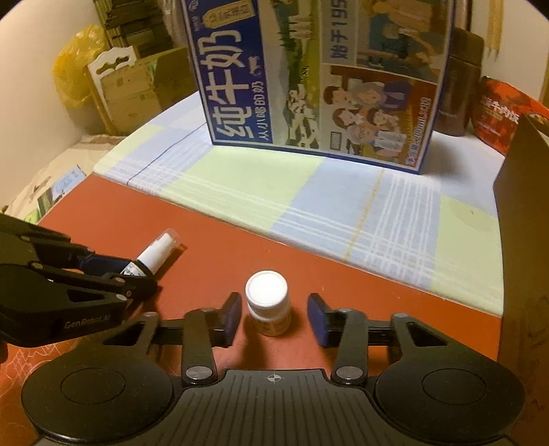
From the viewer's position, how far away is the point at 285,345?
0.539ft

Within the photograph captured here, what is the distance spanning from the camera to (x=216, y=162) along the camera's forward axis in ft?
1.004

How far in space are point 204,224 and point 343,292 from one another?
0.471ft

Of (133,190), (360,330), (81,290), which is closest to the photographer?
(360,330)

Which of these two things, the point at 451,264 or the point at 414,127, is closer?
the point at 451,264

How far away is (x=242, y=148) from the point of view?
0.322m

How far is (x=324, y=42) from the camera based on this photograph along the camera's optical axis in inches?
7.40

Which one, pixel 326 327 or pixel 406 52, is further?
pixel 406 52

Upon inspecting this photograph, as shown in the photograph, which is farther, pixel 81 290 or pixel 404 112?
pixel 404 112

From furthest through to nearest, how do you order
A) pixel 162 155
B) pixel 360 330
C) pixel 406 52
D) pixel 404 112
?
pixel 162 155 → pixel 404 112 → pixel 406 52 → pixel 360 330

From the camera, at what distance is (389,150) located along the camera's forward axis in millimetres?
258

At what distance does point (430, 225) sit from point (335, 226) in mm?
99

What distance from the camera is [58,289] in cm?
9.0

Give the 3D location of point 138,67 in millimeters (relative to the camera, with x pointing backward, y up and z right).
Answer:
(-786, 707, -563)

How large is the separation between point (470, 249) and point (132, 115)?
128.9cm

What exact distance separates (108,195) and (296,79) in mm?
277

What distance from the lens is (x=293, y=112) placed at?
0.859 ft

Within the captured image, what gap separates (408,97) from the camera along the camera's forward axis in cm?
20.2

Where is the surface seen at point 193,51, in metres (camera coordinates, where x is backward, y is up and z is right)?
(-0.227, 0.213, -0.092)

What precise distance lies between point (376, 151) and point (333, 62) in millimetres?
112

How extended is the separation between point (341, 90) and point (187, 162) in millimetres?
209

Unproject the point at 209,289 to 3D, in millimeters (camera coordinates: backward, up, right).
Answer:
(-197, -41, -51)

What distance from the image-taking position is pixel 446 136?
331 millimetres
